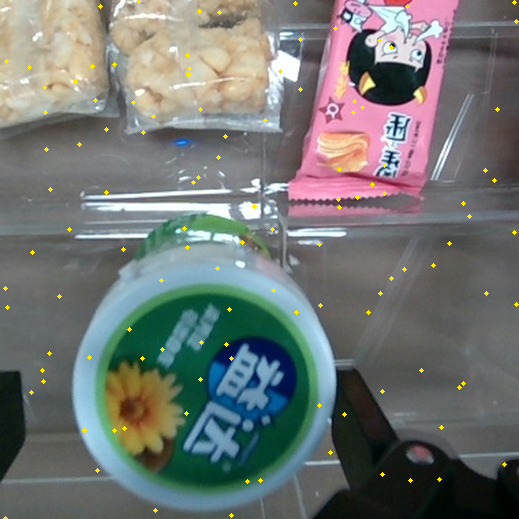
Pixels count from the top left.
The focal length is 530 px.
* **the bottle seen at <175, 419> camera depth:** 4in
